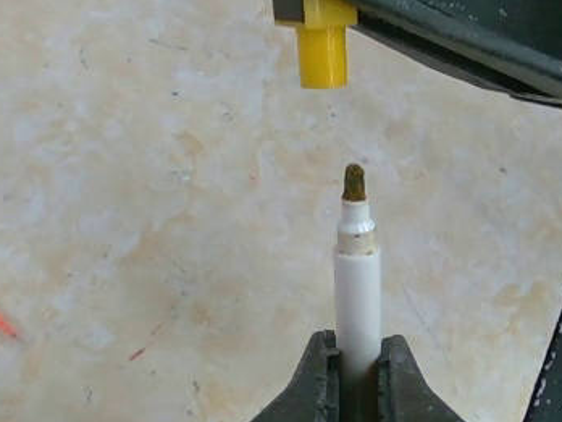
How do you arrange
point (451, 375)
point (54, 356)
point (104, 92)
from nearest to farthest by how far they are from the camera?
1. point (54, 356)
2. point (451, 375)
3. point (104, 92)

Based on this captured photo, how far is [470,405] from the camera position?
14.88 inches

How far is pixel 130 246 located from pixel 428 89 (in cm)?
26.5

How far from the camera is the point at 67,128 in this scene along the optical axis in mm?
394

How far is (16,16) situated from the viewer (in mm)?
421

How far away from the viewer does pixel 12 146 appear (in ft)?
1.24

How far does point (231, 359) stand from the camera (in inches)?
13.89

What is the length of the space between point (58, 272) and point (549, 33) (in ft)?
0.95

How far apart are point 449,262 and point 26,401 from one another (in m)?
0.27

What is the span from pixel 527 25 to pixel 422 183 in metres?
0.33

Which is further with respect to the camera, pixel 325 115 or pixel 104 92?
pixel 325 115

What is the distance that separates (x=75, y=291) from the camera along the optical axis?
348 millimetres

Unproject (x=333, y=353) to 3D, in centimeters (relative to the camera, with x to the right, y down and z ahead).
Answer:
(1.1, 2.8, 12.4)

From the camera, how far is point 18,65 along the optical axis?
405 millimetres

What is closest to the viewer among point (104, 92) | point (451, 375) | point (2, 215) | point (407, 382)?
point (407, 382)

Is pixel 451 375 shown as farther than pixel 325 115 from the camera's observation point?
No

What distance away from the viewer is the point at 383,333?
0.39m

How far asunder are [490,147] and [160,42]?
0.25m

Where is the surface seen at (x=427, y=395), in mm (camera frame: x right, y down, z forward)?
(24, 30, 99)

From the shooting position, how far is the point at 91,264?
35.8 centimetres

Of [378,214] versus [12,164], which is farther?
[378,214]

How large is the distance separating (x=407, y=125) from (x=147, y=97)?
0.19 metres

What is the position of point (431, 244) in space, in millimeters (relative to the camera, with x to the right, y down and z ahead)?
(104, 23, 427)
